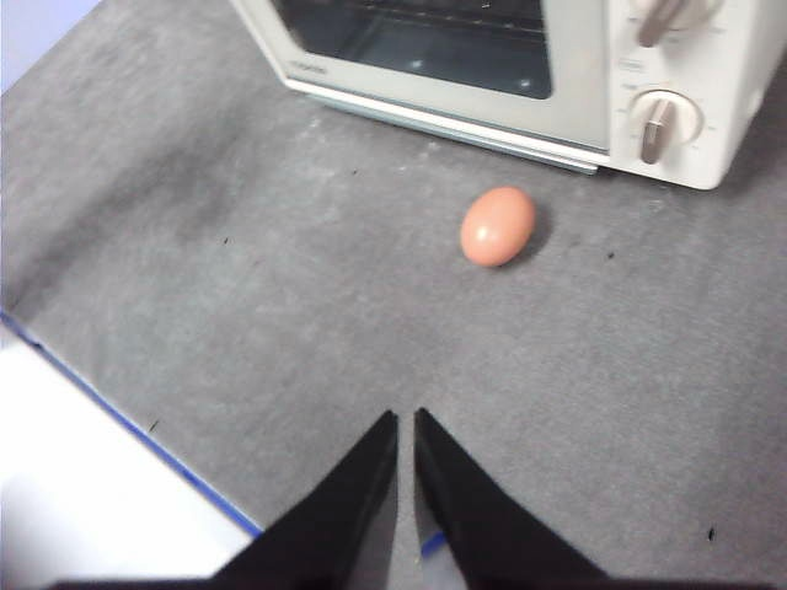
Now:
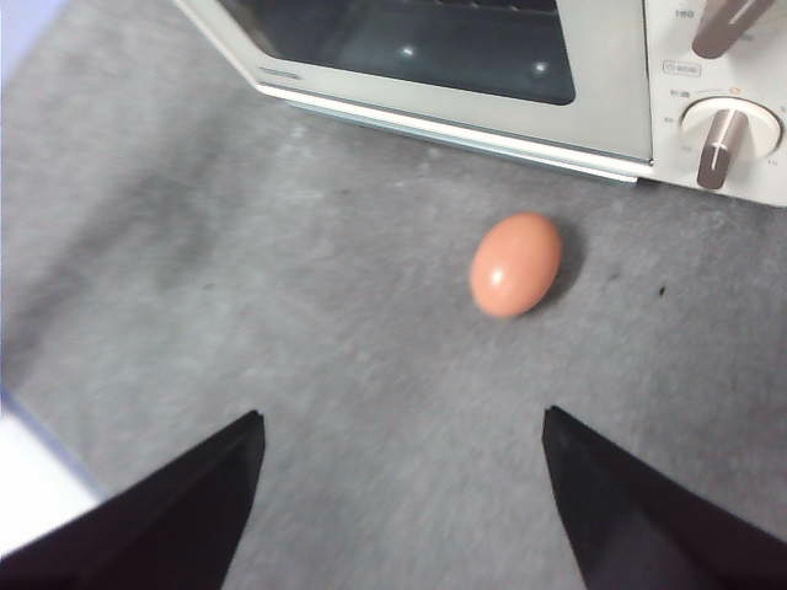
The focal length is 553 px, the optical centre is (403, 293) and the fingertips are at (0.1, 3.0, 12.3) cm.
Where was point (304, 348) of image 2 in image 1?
[310, 291]
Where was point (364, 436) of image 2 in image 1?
[360, 359]
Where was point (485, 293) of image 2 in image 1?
[470, 246]
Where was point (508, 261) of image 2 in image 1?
[492, 221]
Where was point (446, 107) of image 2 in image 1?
[448, 101]
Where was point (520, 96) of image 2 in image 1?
[508, 91]
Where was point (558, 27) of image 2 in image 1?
[543, 38]
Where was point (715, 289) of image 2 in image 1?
[652, 255]
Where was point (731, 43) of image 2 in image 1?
[660, 33]
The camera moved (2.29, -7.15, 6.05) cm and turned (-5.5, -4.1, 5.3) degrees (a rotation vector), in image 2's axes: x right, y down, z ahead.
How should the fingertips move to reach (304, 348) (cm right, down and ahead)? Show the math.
Match in image 1: (310, 291)
Lens distortion: small
Without the rotation = (310, 291) rotated by (5.5, 4.1, -5.3) degrees = (348, 245)
Parallax in y = 245 - 348 = -103 px
Pixels from centre = 245 - 293 = -48 px
Depth = (focal length × move down - pixels from centre × move ahead) / parallax = (553 × (-7.15) - (-48) × 6.05) / (-103) = (-3953.95 - (-290.4)) / (-103) = -3663.55 / (-103) = 35.6 cm
Right of the camera = (x - centre x) × depth / focal length = (304 - 403) × 35.6 / 553 = -6.4 cm
Down from the camera = (y - centre y) × depth / focal length = (348 - 293) × 35.6 / 553 = 3.5 cm
Offset = (right, down, depth) - fingertips = (-6.4, 3.5, 35.6) - (0.1, 3.0, 12.3) = (-6.5, 0.5, 23.3) cm
Is that point where the fingertips would close? no
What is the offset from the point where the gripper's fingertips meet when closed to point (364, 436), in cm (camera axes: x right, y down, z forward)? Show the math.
Match in image 1: (360, 359)
Lens distortion: small
Without the rotation = (360, 359) rotated by (5.5, 4.1, -5.3) degrees = (404, 307)
Parallax in y = 307 - 436 = -129 px
Pixels from centre = 307 - 293 = 14 px
Depth = (focal length × move down - pixels from centre × move ahead) / parallax = (553 × (-7.15) - 14 × 6.05) / (-129) = (-3953.95 - 84.7) / (-129) = -4038.65 / (-129) = 31.3 cm
Right of the camera = (x - centre x) × depth / focal length = (364 - 403) × 31.3 / 553 = -2.2 cm
Down from the camera = (y - centre y) × depth / focal length = (436 - 293) × 31.3 / 553 = 8.1 cm
Offset = (right, down, depth) - fingertips = (-2.2, 8.1, 31.3) - (0.1, 3.0, 12.3) = (-2.3, 5.1, 19.0) cm
Is that point where the fingertips would close? no
